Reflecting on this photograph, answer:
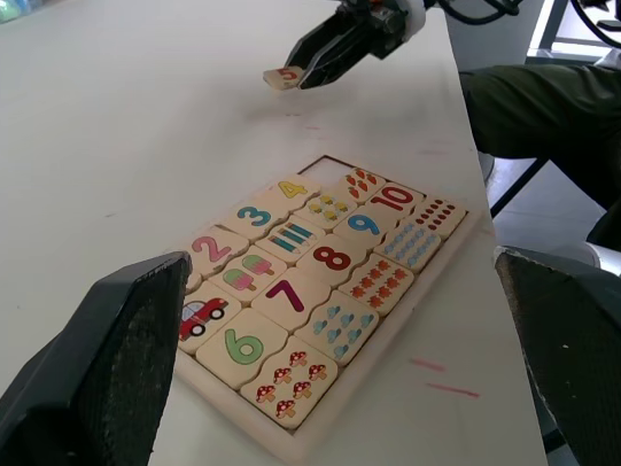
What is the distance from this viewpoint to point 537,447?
0.610 ft

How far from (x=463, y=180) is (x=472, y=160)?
0.032 m

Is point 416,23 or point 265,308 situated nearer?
point 265,308

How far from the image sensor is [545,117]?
98.3 centimetres

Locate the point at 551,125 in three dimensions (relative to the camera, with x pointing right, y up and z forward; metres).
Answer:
(0.525, 0.235, 0.982)

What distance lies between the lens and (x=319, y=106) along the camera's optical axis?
0.420m

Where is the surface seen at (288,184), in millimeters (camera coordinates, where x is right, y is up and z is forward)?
(-15, 34, 310)

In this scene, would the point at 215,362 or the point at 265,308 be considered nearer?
the point at 215,362

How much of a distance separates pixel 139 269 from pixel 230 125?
32.2cm

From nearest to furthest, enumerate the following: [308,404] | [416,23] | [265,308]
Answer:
[308,404] < [265,308] < [416,23]

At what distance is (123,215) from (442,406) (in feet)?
0.707

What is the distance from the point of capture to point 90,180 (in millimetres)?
315

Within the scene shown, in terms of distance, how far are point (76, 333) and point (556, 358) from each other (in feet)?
0.259

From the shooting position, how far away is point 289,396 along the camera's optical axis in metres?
0.193

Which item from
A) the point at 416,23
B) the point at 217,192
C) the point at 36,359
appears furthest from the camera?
the point at 416,23

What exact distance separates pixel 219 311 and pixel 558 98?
39.44 inches

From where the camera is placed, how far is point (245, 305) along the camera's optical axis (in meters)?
0.229

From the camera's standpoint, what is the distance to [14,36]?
0.551m

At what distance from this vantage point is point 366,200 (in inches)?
11.86

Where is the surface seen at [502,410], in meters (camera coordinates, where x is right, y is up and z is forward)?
(0.082, -0.076, 0.197)

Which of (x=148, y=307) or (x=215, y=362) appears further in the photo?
(x=215, y=362)

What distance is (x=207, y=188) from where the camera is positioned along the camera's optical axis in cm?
31.4

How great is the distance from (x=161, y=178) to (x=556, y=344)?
0.949 ft
